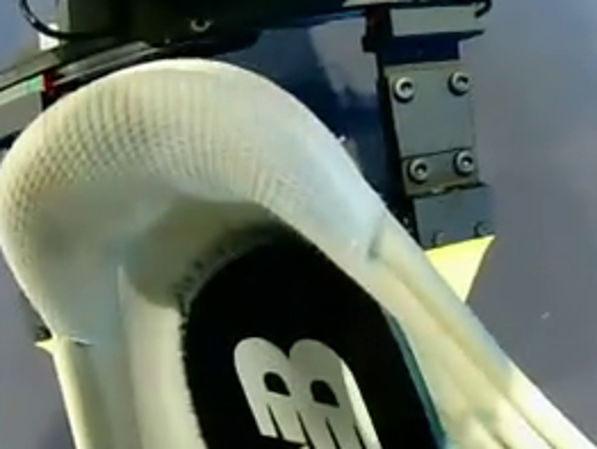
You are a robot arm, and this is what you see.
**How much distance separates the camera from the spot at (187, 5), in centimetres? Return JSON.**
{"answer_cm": 9.6}

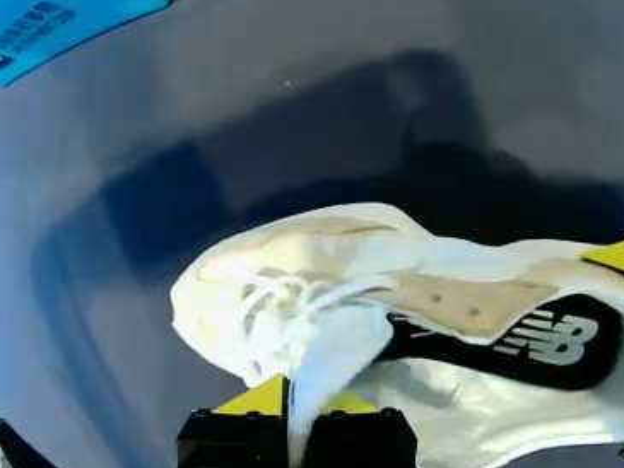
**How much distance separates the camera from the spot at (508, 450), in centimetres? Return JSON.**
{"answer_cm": 12.2}

